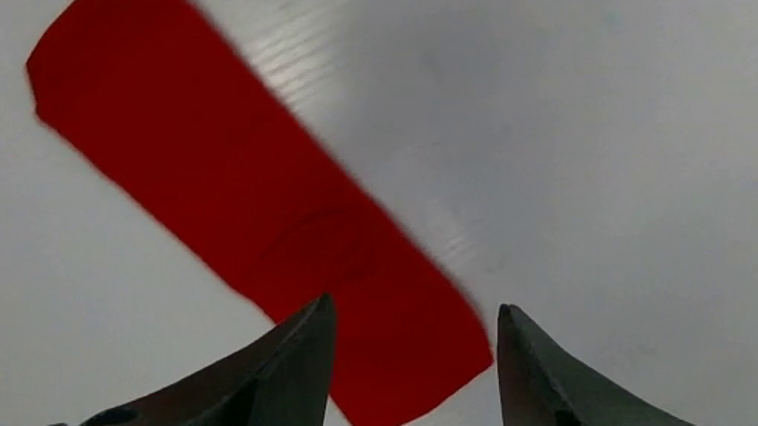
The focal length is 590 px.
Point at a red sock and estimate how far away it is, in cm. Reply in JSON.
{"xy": [137, 81], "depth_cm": 24.1}
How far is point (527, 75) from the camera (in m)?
0.27
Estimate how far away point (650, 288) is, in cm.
31.3
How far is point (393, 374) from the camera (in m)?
0.29
